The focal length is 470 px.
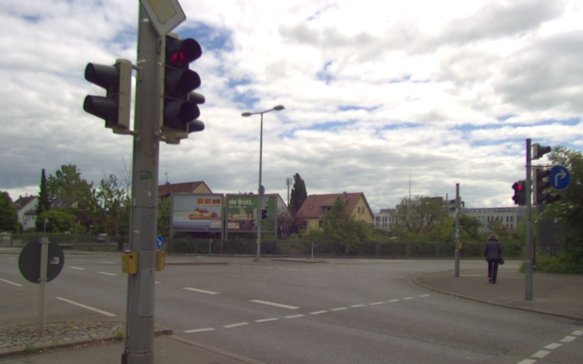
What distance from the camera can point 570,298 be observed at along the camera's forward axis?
9.82 m

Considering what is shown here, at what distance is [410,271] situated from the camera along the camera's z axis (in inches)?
708

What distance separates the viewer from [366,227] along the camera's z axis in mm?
36909

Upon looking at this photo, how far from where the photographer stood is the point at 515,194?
11438 millimetres

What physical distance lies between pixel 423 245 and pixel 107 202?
82.5ft

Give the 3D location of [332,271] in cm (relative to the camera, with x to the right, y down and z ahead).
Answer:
(152, 329, 1729)

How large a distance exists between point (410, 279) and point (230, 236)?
21.9 metres

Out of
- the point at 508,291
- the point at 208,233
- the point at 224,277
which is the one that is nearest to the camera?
the point at 508,291

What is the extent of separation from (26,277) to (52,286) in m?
2.88

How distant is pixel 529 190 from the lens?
1121cm

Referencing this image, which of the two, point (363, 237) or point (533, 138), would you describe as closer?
point (533, 138)

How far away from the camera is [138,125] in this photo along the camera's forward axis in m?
4.29

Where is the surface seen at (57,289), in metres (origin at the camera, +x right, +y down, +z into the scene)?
(-5.46, 2.43, 10.68)

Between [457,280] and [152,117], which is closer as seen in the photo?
[152,117]

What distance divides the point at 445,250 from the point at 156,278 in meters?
27.9

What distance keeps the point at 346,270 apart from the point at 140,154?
1510 cm

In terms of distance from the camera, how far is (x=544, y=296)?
10.3 metres

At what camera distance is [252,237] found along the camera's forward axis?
34319 mm

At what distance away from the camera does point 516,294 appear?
10.7 metres

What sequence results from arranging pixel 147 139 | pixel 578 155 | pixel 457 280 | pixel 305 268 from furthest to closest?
pixel 305 268 > pixel 578 155 > pixel 457 280 > pixel 147 139

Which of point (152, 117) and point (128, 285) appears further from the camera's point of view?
point (128, 285)

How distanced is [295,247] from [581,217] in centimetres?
2177

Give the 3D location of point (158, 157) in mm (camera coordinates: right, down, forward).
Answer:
(-1202, -213, 4218)
